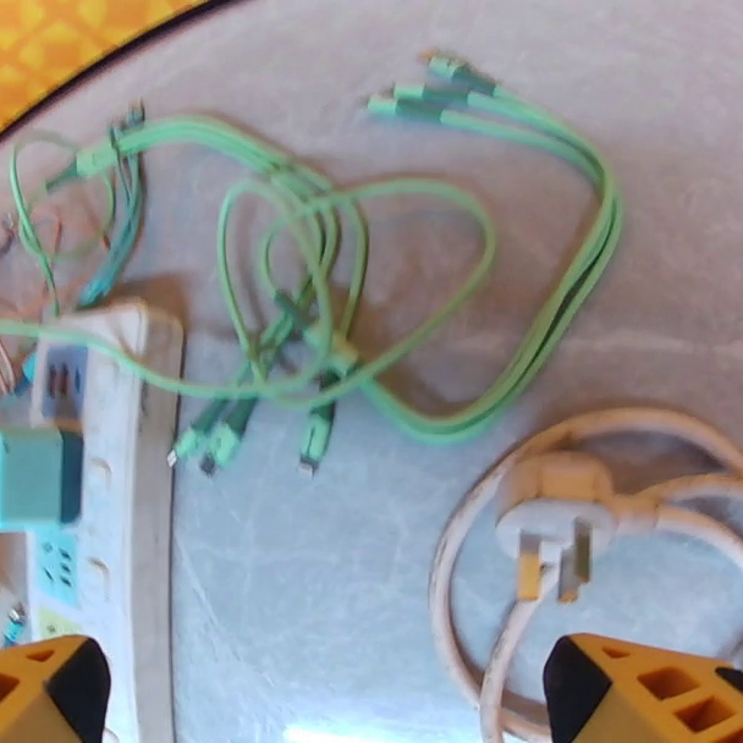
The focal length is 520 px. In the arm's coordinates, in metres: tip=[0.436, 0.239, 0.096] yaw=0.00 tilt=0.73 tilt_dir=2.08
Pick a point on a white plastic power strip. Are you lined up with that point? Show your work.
White plastic power strip: at (100, 568)
Going straight down, the gripper lands at: (432, 576)
Offset right in the picture ≈ -0.128 m
Offset up in the picture ≈ -0.005 m
Picture right, in the arm's axes = (cos(yaw), sin(yaw)) = (cos(0.00), sin(0.00)) = (1.000, 0.000)
Picture up, in the arm's axes = (-sin(yaw), cos(yaw)) = (0.000, 1.000)
Move = offset right × picture right + offset up × picture up = -0.128 × (1.000, 0.000) + (-0.005) × (0.000, 1.000) = (-0.128, -0.005) m
New position = tip + move = (0.436, 0.239) + (-0.128, -0.005) = (0.308, 0.234) m
Distance to move = √((-0.128)² + (-0.005)²) = 0.128 m
Lined up (within 0.02 m)? 0.128 ≥ 0.02, so no
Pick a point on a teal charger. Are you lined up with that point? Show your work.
Teal charger: at (26, 483)
Going straight down, the gripper lands at: (432, 576)
Offset right in the picture ≈ -0.141 m
Offset up in the picture ≈ 0.030 m
Picture right, in the arm's axes = (cos(yaw), sin(yaw)) = (cos(0.00), sin(0.00)) = (1.000, 0.000)
Picture up, in the arm's axes = (-sin(yaw), cos(yaw)) = (0.000, 1.000)
Move = offset right × picture right + offset up × picture up = -0.141 × (1.000, 0.000) + 0.030 × (0.000, 1.000) = (-0.141, 0.030) m
New position = tip + move = (0.436, 0.239) + (-0.141, 0.030) = (0.295, 0.269) m
Distance to move = √((-0.141)² + 0.030²) = 0.144 m
Lined up (within 0.02 m)? 0.144 ≥ 0.02, so no
